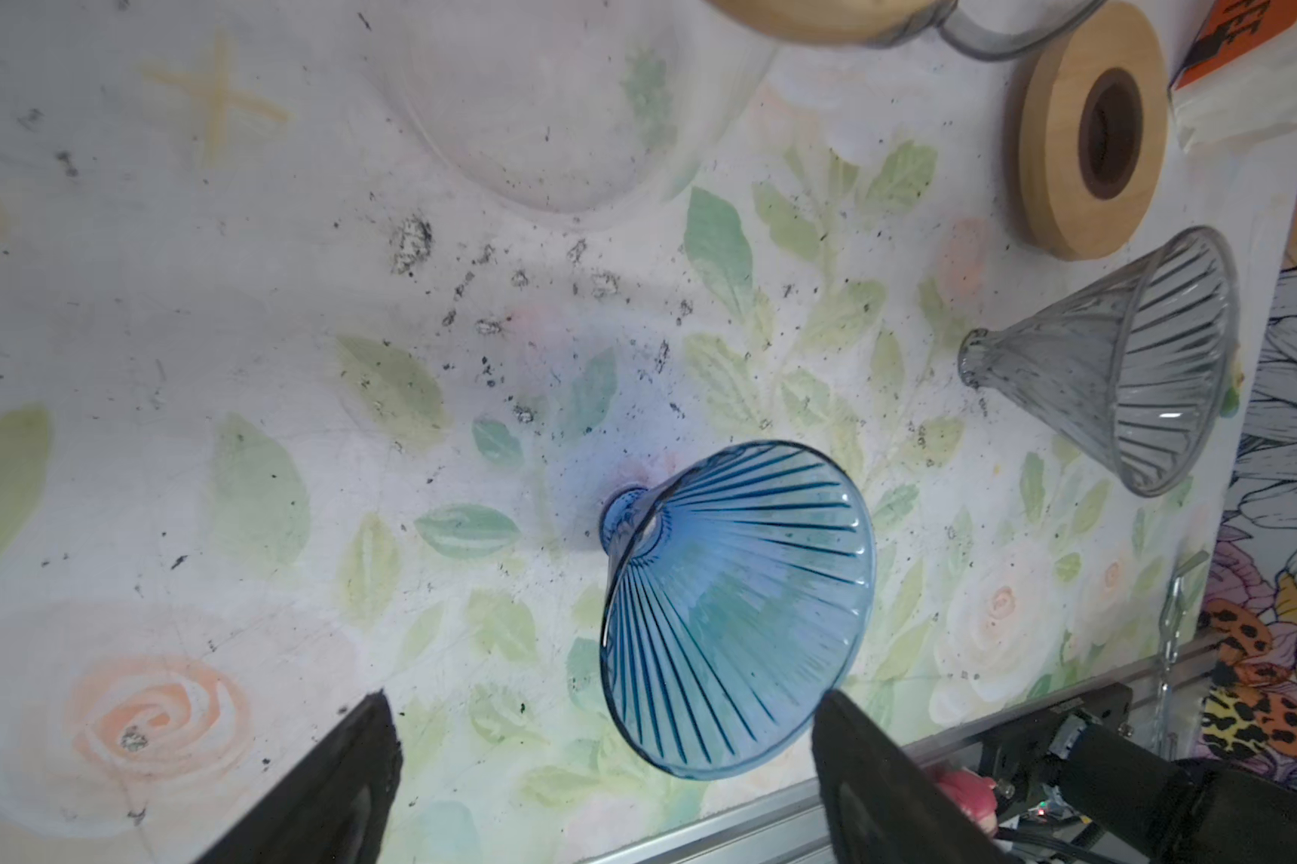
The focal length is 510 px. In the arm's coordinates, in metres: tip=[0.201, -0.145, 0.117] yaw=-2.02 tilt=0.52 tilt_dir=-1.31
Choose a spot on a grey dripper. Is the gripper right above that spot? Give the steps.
Grey dripper: at (1109, 352)
Spot straight below the gripper: (486, 542)
Gap right in the image ≈ 0.233 m
Gap up in the image ≈ 0.067 m
Image right, in the arm's axes = (cos(yaw), sin(yaw)) = (cos(-2.02), sin(-2.02)) = (-0.434, -0.901)
Image up, in the arm's axes = (-sin(yaw), cos(yaw)) = (0.901, -0.434)
Move = gap right × image right + gap up × image up = 0.233 × (-0.434, -0.901) + 0.067 × (0.901, -0.434) = (-0.041, -0.239) m
Goal = tip + move = (0.201, -0.145) + (-0.041, -0.239) = (0.160, -0.384) m
Length of the move = √((-0.041)² + (-0.239)²) = 0.242 m
Lined up (within 0.02 m)? 0.242 ≥ 0.02, so no
